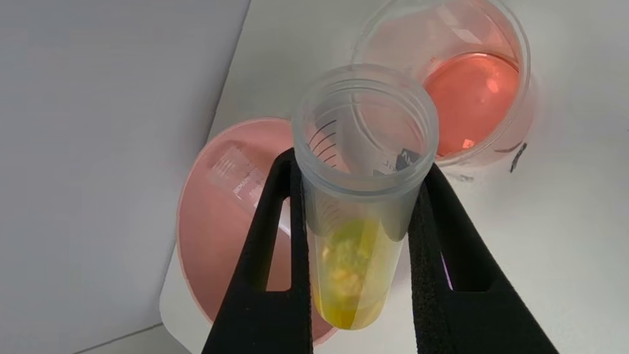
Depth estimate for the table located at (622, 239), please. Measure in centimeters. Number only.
23.7
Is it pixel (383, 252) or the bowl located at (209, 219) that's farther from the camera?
bowl located at (209, 219)
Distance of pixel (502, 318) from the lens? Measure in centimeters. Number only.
7.1
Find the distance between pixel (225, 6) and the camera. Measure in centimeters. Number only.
34.8
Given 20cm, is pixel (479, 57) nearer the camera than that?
no
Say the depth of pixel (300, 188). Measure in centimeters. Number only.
11.0
